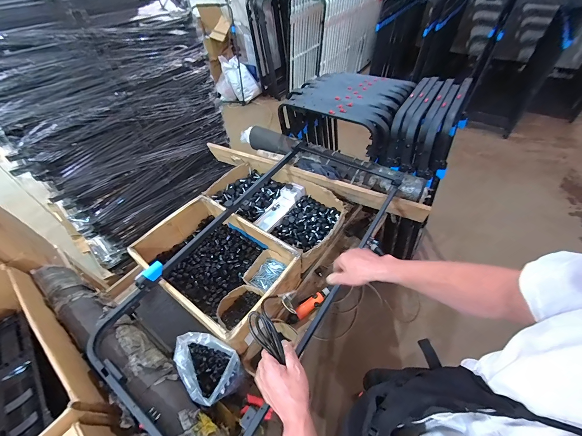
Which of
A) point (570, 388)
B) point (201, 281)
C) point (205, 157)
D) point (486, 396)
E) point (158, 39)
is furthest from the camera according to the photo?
point (205, 157)

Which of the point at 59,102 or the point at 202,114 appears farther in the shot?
the point at 202,114

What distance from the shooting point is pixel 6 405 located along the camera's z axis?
63.8cm

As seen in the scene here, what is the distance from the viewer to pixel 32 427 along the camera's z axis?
614 mm

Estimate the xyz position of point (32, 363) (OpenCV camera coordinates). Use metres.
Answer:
(-0.718, 0.405, 0.700)

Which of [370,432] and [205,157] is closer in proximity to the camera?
[370,432]

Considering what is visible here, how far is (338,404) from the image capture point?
4.188 feet

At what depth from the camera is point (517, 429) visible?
233 mm

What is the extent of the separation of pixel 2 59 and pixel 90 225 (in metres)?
0.791

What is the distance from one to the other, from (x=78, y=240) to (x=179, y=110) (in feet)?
4.368

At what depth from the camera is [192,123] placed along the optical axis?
62.00 inches

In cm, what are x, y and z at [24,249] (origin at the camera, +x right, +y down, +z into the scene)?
(-90.1, 10.6, 85.0)

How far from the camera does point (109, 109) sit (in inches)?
47.39

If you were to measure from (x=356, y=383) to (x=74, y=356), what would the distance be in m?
1.286

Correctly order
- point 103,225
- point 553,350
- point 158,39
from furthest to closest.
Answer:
point 103,225, point 158,39, point 553,350

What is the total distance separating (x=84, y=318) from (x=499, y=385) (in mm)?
940

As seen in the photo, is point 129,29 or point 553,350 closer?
point 553,350

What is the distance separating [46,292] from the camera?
0.806m

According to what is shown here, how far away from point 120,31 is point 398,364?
2196mm

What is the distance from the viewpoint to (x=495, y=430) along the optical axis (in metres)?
0.249

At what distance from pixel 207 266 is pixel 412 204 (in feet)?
2.744

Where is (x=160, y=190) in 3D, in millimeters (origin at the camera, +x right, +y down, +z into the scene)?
(-843, -180, 1626)

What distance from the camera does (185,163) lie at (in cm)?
167.0
